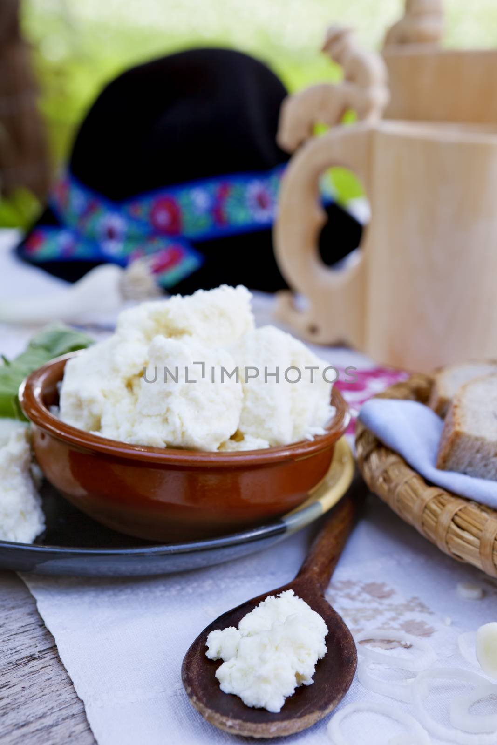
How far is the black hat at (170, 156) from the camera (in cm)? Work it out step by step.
Opposite edges: (17, 250), (274, 250)
Real span parallel to the image plane ≈ 17.9 cm
Span in pixels = 274 - 17 = 257 px
Focal length ≈ 1310 px
Distance from the camera = focal length · real span / span in pixels = 1310 · 17.9 / 257 = 91.2 cm
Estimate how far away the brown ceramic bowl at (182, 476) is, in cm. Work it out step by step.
Opposite edges: (20, 394), (345, 431)
Real span parallel to the image plane ≈ 13.7 cm
Span in pixels = √((345 - 20)² + (431 - 394)²) = 327 px
Distance from the camera = focal length · real span / span in pixels = 1310 · 13.7 / 327 = 54.9 cm
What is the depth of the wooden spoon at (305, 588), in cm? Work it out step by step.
Opposite edges: (181, 672), (365, 497)
Real span parallel to the image plane ≈ 8.8 cm
Span in pixels = √((365 - 181)² + (672 - 497)²) = 254 px
Distance from the camera = focal length · real span / span in pixels = 1310 · 8.8 / 254 = 45.4 cm
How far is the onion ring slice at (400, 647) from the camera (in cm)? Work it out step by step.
Opposite edges: (355, 641), (436, 657)
Real span parallel to the image plane ≈ 3.2 cm
Span in pixels = √((436 - 355)² + (657 - 641)²) = 83 px
Distance from the camera = focal length · real span / span in pixels = 1310 · 3.2 / 83 = 50.5 cm
